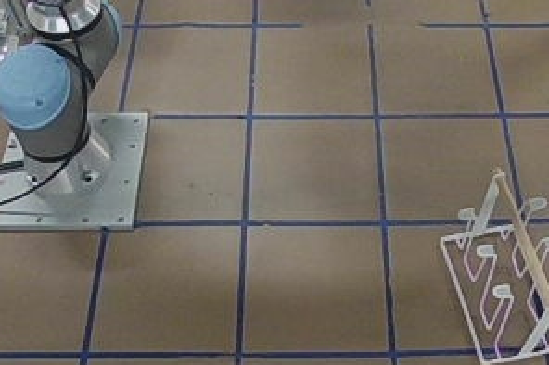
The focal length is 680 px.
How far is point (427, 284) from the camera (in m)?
1.122
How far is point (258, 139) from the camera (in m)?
1.269
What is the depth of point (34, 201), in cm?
118.7
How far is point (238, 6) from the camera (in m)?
1.448
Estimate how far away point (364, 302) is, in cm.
110.5
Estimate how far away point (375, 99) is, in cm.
131.9
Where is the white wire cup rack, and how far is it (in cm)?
(499, 267), 113.6 cm
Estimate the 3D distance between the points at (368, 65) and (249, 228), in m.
0.439
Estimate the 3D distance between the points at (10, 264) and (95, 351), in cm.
22.8
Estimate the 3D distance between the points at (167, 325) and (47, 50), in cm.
46.1
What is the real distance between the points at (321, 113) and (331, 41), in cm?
19.3
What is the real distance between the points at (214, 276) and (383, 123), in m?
0.442
